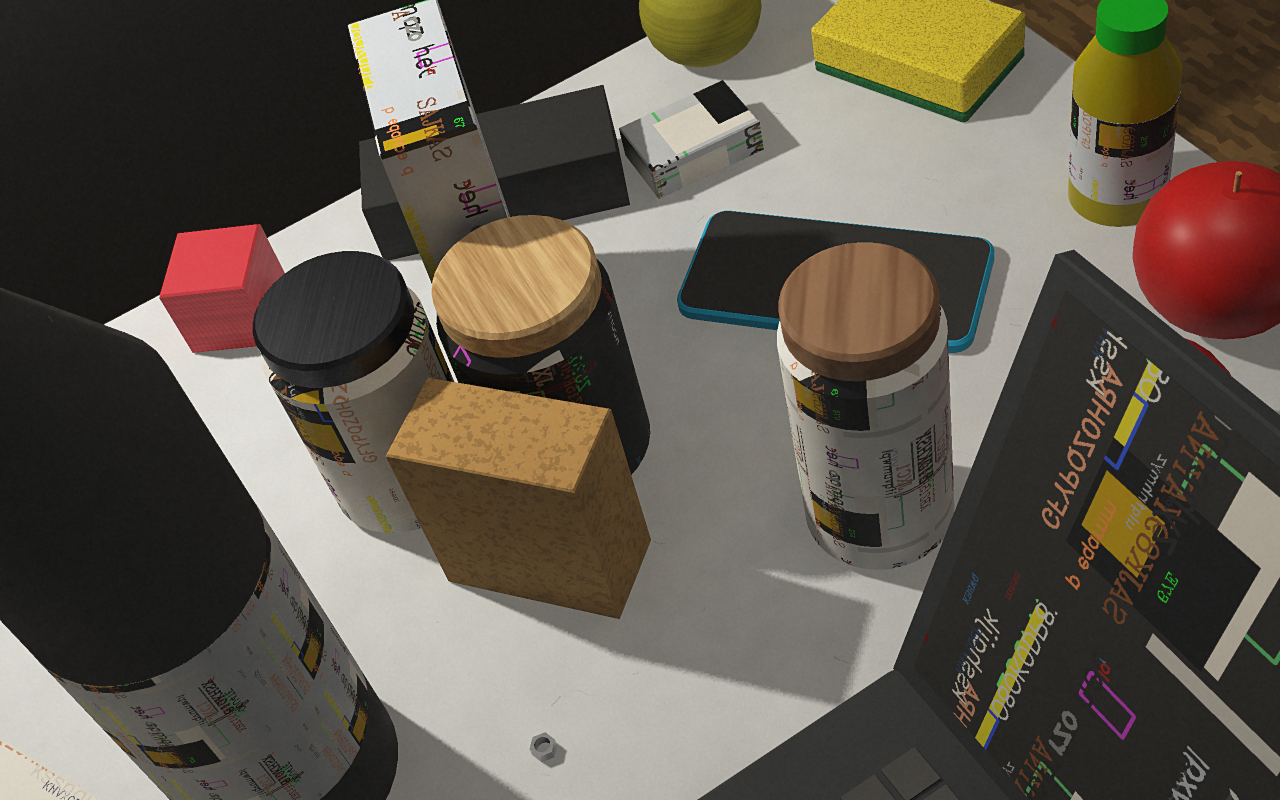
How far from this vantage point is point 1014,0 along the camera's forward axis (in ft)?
6.497

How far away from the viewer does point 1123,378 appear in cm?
49.0

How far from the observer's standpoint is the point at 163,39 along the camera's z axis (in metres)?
1.005

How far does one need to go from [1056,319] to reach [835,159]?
0.340 meters

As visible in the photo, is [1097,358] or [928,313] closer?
[1097,358]

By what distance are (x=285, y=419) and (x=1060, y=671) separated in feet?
1.345

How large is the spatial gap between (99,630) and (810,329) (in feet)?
0.864

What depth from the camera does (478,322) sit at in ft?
2.084

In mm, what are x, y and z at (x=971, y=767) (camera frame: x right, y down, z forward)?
(125, 139, 597)

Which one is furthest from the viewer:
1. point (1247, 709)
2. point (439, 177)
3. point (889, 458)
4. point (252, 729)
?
point (439, 177)

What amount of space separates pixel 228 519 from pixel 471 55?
69.1cm

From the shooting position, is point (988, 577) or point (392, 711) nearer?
point (988, 577)

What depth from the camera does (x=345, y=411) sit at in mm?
652

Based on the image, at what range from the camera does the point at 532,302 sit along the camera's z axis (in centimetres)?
63.7

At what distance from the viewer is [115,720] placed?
537 mm

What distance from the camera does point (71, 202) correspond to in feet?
3.425

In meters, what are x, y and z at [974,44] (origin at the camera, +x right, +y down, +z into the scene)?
(0.175, -0.186, 0.825)

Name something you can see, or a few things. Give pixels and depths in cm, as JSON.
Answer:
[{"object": "bottle", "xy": [1123, 113], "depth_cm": 71.3}, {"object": "jar", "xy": [869, 402], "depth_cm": 57.7}]
